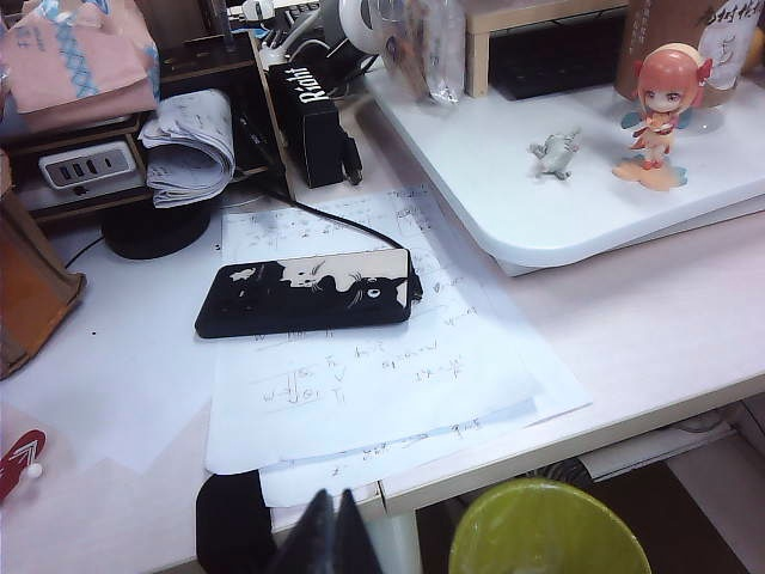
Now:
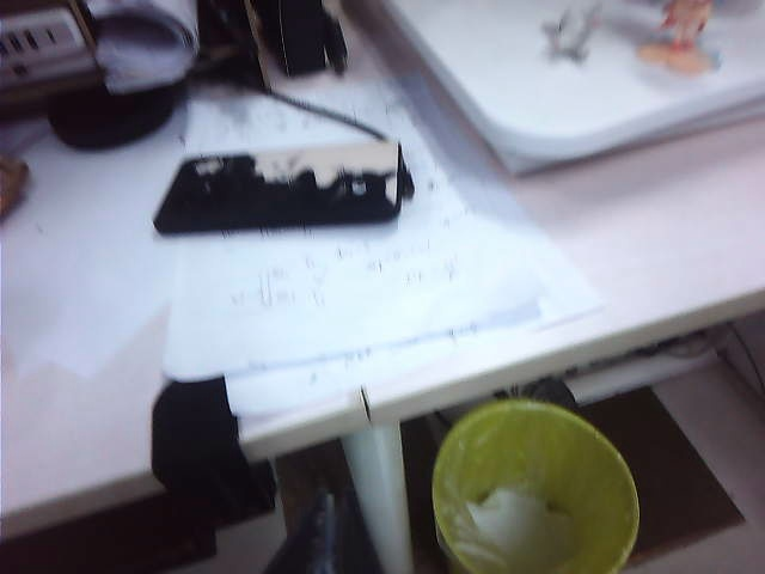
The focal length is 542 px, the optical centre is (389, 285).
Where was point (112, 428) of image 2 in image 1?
[161, 519]
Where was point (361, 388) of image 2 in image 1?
[378, 479]
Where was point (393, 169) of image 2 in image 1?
[403, 274]
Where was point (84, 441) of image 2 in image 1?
[136, 531]
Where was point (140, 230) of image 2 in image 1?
[182, 333]
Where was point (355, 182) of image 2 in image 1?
[370, 286]
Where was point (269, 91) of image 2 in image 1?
[294, 201]
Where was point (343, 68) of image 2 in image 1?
[358, 179]
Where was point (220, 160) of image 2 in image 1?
[252, 267]
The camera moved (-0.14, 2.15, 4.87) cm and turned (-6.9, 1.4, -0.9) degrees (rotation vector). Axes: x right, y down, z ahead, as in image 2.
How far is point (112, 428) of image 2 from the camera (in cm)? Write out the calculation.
In image 1: (161, 519)
Lens distortion: small
Corrected for the turn = (161, 519) rotated by (6.9, -1.4, 0.9) degrees = (152, 444)
Shift in x = 152 − 112 = 40 px
Pixels from centre = 152 − 389 = -237 px
Depth = (focal length × move right − pixels from centre × move ahead) / shift = (542 × (-0.14) − (-237) × 4.87) / 40 = (-75.88 − (-1154.19)) / 40 = 1078.31 / 40 = 27.0 cm
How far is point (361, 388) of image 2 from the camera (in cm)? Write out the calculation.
In image 1: (378, 479)
Lens distortion: small
Corrected for the turn = (378, 479) rotated by (6.9, -1.4, 0.9) degrees = (363, 408)
Shift in y = 408 − 388 = 20 px
Pixels from centre = 408 − 285 = 123 px
Depth = (focal length × move down − pixels from centre × move ahead) / shift = (542 × 2.15 − 123 × 4.87) / 20 = (1165.3 − 599.01) / 20 = 566.29 / 20 = 28.3 cm
